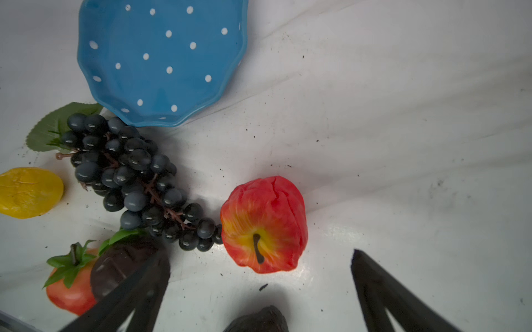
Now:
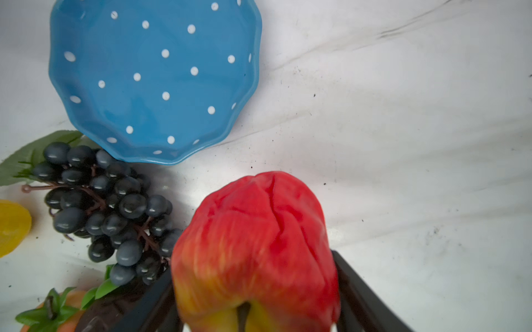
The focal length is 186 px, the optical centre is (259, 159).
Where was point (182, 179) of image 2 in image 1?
[185, 145]
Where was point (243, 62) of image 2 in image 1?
[234, 31]
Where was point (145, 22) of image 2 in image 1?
[152, 10]
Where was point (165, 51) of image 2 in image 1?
[169, 32]
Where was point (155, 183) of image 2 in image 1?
[162, 149]
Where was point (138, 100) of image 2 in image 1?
[147, 76]
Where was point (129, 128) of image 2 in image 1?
[139, 101]
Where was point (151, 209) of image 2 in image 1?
[155, 165]
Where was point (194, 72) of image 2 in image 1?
[193, 46]
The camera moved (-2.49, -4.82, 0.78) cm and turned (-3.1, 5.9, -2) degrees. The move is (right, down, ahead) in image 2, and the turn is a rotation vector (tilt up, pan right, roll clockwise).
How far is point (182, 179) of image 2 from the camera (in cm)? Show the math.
Match in image 1: (185, 145)
Lens distortion: small
Corrected for the turn = (185, 145) rotated by (3.1, -5.9, 2) degrees = (162, 131)
Shift in y = 131 - 179 = -48 px
Pixels from centre = 131 - 159 = -28 px
Depth = (focal length * move down - pixels from centre * move ahead) / shift = (186 * (-4.82) - (-28) * 0.78) / (-48) = (-896.52 - (-21.84)) / (-48) = -874.68 / (-48) = 18.2 cm
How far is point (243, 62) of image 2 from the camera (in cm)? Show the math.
Match in image 1: (234, 31)
Lens distortion: small, but non-square pixels can throw off triangulation
Estimated depth ~ 17.0 cm
